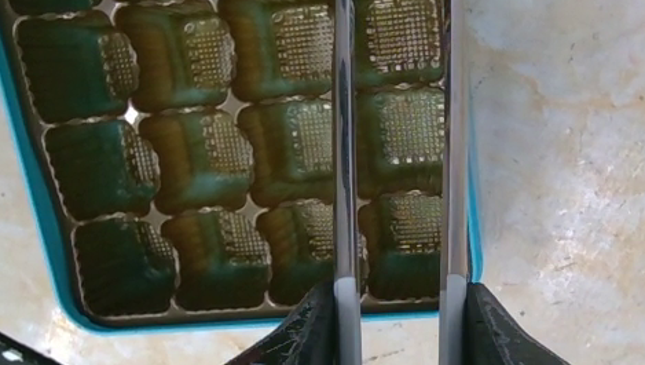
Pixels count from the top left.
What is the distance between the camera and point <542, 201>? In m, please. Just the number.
0.269
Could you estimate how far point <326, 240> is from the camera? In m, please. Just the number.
0.272
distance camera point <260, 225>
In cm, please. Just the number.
26.4
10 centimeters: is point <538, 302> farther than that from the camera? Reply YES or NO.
YES
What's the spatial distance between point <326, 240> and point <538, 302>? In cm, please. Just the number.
10.9
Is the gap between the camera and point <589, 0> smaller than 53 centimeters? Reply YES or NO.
YES
